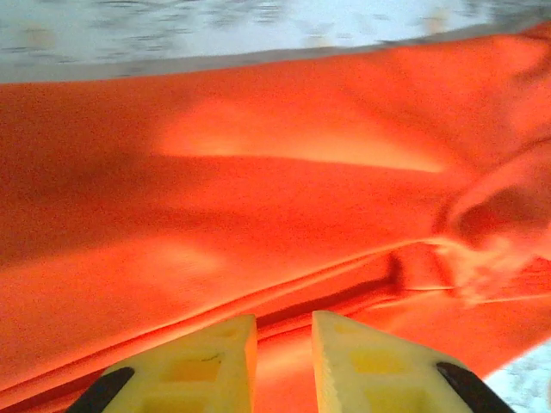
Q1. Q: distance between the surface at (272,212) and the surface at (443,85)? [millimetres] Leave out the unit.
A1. 139

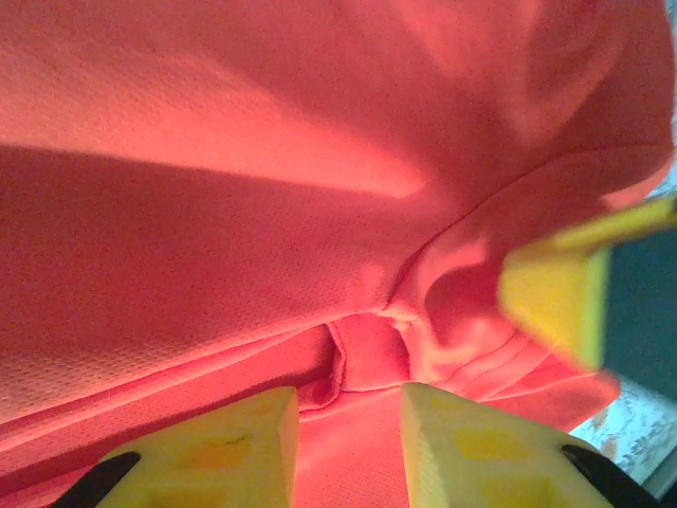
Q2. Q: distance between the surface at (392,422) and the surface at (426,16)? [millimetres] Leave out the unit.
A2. 162

